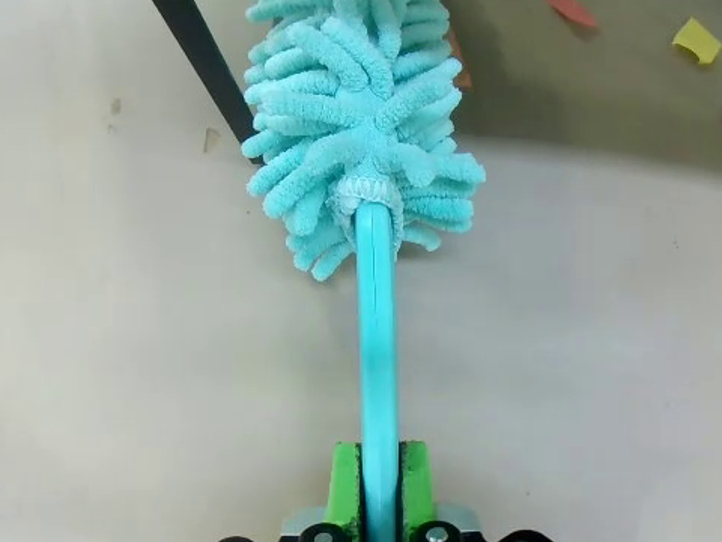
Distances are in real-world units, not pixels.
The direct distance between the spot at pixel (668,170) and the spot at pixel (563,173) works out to 60 mm.
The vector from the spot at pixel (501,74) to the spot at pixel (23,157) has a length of 260 mm.
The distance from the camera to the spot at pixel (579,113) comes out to 252 mm.
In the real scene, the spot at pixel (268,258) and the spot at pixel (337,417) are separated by 77 mm, point to point.
